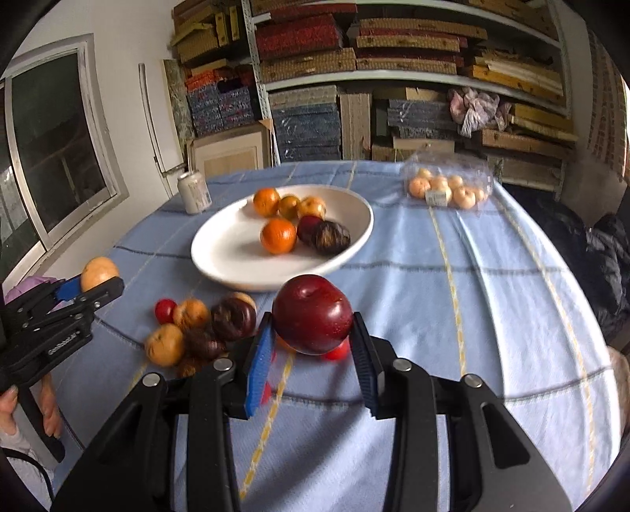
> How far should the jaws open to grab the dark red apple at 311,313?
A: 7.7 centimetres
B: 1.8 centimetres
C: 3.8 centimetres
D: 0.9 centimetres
C: 3.8 centimetres
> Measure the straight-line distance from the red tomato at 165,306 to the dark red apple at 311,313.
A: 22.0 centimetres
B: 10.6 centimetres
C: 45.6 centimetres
A: 22.0 centimetres
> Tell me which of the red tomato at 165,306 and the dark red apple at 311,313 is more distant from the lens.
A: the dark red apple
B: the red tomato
B: the red tomato
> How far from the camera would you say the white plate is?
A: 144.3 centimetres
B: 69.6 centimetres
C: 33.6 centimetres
C: 33.6 centimetres
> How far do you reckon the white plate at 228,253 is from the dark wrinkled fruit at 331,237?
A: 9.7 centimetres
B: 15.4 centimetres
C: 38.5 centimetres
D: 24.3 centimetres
B: 15.4 centimetres
